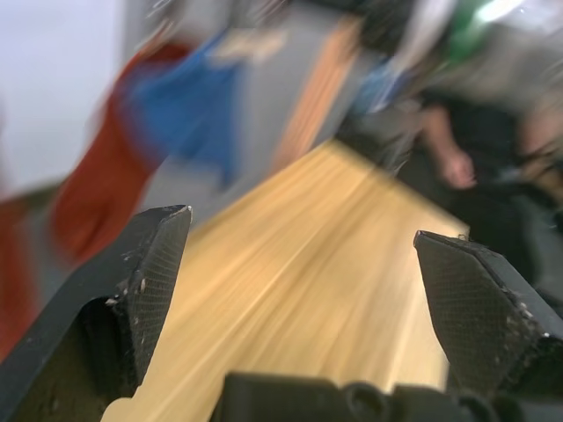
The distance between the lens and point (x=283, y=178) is 557 mm.
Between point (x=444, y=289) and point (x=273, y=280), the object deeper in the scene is point (x=273, y=280).
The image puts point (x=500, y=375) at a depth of 67 mm.
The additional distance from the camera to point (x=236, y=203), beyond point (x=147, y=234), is 409 mm.
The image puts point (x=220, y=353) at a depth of 299 mm.
